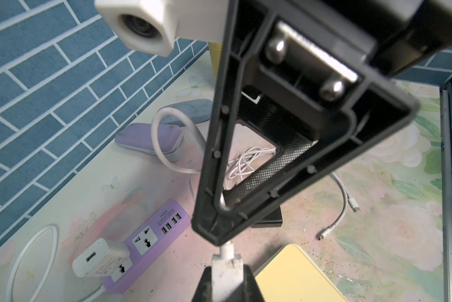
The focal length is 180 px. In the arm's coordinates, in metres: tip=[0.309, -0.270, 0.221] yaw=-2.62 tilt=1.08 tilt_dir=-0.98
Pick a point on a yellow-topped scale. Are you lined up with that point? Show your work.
Yellow-topped scale: at (294, 283)
Spot straight below the gripper: (226, 267)
Gap right in the picture: about 0.067 m
Gap up in the picture: about 0.003 m
Picture right, in the arm's axes = (cos(yaw), sin(yaw)) = (cos(-2.62), sin(-2.62)) = (-0.867, -0.498)
Picture up, in the arm's axes = (-sin(yaw), cos(yaw)) = (0.498, -0.867)
Move = gap right * picture right + gap up * picture up = 0.067 * (-0.867, -0.498) + 0.003 * (0.498, -0.867) = (-0.057, -0.036) m
Target = tip + move = (0.309, -0.270) + (-0.057, -0.036) = (0.252, -0.306) m
Distance to move = sqrt((-0.057)^2 + (-0.036)^2) = 0.067 m
Lined up (within 0.02 m)? 0.067 >= 0.02, so no
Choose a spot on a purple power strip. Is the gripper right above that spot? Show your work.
Purple power strip: at (158, 233)
Spot straight below the gripper: (226, 267)
Gap right in the picture: about -0.141 m
Gap up in the picture: about 0.072 m
Picture right, in the arm's axes = (cos(yaw), sin(yaw)) = (cos(-2.62), sin(-2.62)) = (-0.867, -0.498)
Picture up, in the arm's axes = (-sin(yaw), cos(yaw)) = (0.498, -0.867)
Move = gap right * picture right + gap up * picture up = -0.141 * (-0.867, -0.498) + 0.072 * (0.498, -0.867) = (0.158, 0.008) m
Target = tip + move = (0.309, -0.270) + (0.158, 0.008) = (0.467, -0.262) m
Distance to move = sqrt(0.158^2 + 0.008^2) = 0.158 m
Lined up (within 0.02 m)? 0.158 >= 0.02, so no
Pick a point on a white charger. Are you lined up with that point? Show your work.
White charger: at (101, 256)
Spot straight below the gripper: (226, 267)
Gap right in the picture: about -0.187 m
Gap up in the picture: about 0.030 m
Picture right, in the arm's axes = (cos(yaw), sin(yaw)) = (cos(-2.62), sin(-2.62)) = (-0.867, -0.498)
Picture up, in the arm's axes = (-sin(yaw), cos(yaw)) = (0.498, -0.867)
Move = gap right * picture right + gap up * picture up = -0.187 * (-0.867, -0.498) + 0.030 * (0.498, -0.867) = (0.177, 0.067) m
Target = tip + move = (0.309, -0.270) + (0.177, 0.067) = (0.486, -0.203) m
Distance to move = sqrt(0.177^2 + 0.067^2) = 0.189 m
Lined up (within 0.02 m)? 0.189 >= 0.02, so no
